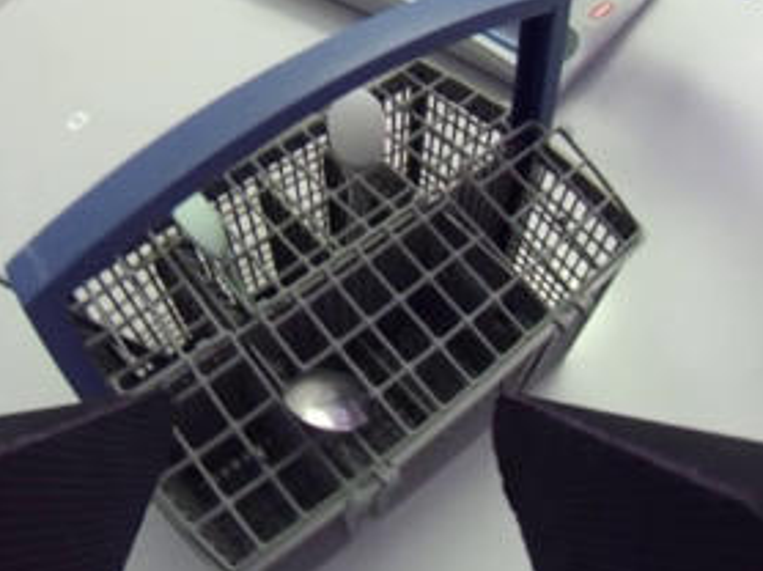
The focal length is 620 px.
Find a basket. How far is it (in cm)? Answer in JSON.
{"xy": [413, 275], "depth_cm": 24.4}
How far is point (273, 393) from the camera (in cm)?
20.8
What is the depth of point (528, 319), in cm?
23.6
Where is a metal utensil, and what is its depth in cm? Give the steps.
Position in the image: (322, 399)
Edges: (284, 402), (369, 402)
Apparent size = 369 - 284 = 85 px
True size ~ 2.8 cm
Depth = focal length * true size / apparent size = 620 * 2.8 / 85 = 20.4 cm
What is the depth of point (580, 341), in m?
0.348
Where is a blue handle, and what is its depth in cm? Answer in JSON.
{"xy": [402, 34], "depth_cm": 17.0}
